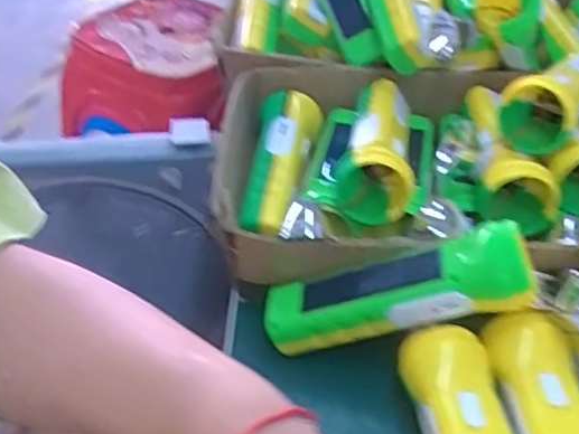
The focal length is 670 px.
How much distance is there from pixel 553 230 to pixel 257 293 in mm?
206

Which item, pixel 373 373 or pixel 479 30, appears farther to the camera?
pixel 479 30

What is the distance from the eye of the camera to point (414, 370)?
15.23 inches

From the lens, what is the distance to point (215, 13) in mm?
1358

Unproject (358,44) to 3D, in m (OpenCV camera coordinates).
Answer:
(0.061, -0.152, 0.586)

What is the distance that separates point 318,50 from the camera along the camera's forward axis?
0.625m

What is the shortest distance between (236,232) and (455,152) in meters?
0.168

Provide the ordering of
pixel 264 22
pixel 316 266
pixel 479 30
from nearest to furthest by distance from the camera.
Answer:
pixel 316 266 < pixel 479 30 < pixel 264 22

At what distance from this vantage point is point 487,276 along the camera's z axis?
38.0 centimetres

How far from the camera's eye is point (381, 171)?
473 mm

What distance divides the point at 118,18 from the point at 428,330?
105.1cm

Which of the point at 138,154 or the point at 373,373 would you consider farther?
the point at 138,154

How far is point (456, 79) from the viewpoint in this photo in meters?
0.592

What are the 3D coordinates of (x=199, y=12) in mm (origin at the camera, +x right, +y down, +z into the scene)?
(-181, -413, 1356)

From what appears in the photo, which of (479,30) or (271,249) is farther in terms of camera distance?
(479,30)

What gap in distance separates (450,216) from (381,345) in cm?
10.3

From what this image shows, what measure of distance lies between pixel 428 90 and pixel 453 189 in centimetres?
14.4

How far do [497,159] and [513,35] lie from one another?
0.159 m

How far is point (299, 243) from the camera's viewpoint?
41.8 cm

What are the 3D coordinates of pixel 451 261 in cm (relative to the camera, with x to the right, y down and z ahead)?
(9.4, 2.6, 38.9)

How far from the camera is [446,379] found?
14.66 inches

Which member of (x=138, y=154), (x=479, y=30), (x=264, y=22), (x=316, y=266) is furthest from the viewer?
(x=138, y=154)

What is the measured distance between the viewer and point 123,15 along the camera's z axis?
127.0 centimetres
